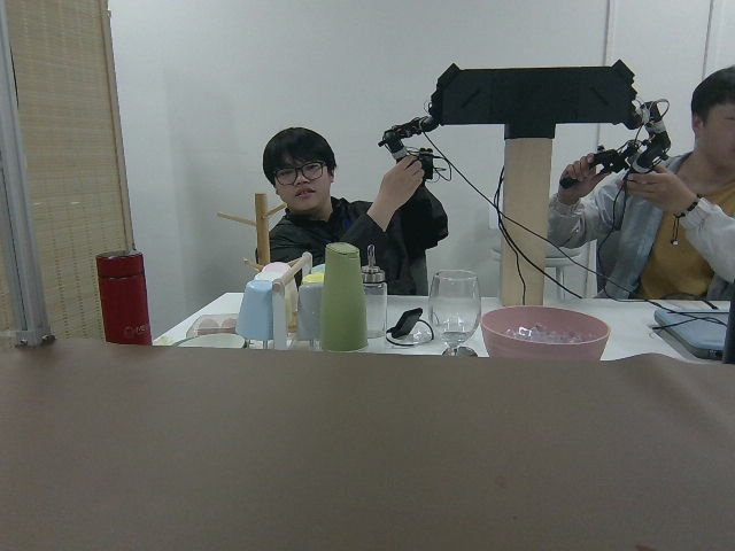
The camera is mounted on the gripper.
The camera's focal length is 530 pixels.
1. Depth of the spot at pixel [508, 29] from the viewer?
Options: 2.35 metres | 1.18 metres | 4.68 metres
2.35 metres
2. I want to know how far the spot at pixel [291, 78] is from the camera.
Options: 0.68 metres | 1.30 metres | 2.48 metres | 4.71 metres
2.48 metres
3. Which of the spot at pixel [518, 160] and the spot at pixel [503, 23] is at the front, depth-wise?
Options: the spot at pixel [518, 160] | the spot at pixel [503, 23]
the spot at pixel [518, 160]
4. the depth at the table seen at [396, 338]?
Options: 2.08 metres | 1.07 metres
1.07 metres
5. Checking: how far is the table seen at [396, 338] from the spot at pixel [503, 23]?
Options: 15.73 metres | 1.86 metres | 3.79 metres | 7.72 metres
1.86 metres
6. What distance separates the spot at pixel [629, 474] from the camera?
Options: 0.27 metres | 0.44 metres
0.44 metres
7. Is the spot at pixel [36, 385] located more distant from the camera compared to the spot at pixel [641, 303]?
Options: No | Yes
No
